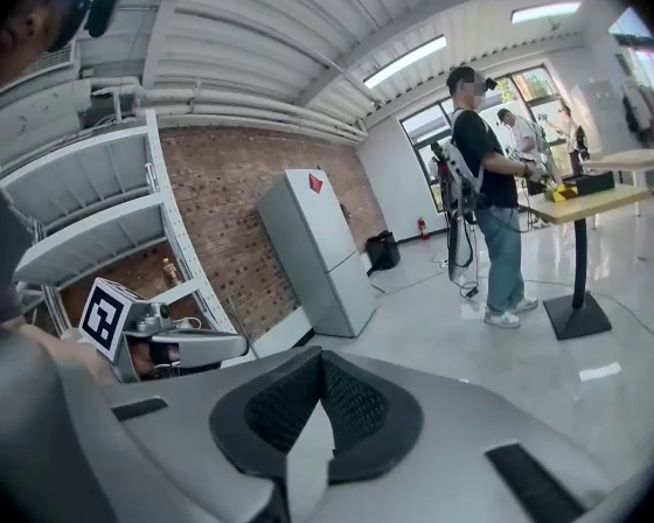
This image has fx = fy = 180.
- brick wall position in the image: column 222, row 188
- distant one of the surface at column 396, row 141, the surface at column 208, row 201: surface at column 396, row 141
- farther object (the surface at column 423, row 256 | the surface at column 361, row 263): surface at column 423, row 256
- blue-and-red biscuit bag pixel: Not visible
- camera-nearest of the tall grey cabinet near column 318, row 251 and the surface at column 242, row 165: tall grey cabinet near column 318, row 251
